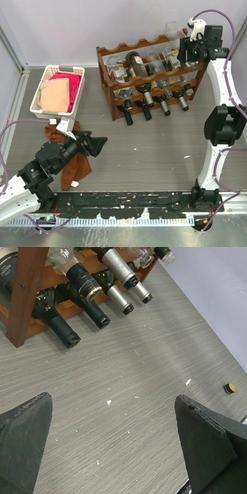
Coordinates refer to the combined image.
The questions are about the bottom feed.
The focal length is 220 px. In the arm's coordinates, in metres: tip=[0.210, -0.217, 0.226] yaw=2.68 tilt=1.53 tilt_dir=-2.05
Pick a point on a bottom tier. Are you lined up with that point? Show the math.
Bottom tier: at (35, 328)
Going straight down, the gripper lands at: (43, 469)
Error right in the picture ≈ -0.064 m
Error up in the picture ≈ 0.215 m
Picture right, in the arm's axes = (cos(yaw), sin(yaw)) = (cos(2.68), sin(2.68)) = (-0.895, 0.445)
Picture up, in the arm's axes = (-sin(yaw), cos(yaw)) = (-0.445, -0.895)
Move = error right × picture right + error up × picture up = -0.064 × (-0.895, 0.445) + 0.215 × (-0.445, -0.895) = (-0.038, -0.221) m
Target = tip + move = (0.210, -0.217) + (-0.038, -0.221) = (0.172, -0.438) m
Length of the move = √((-0.038)² + (-0.221)²) = 0.224 m
Lined up (within 0.02 m)? 0.224 ≥ 0.02, so no
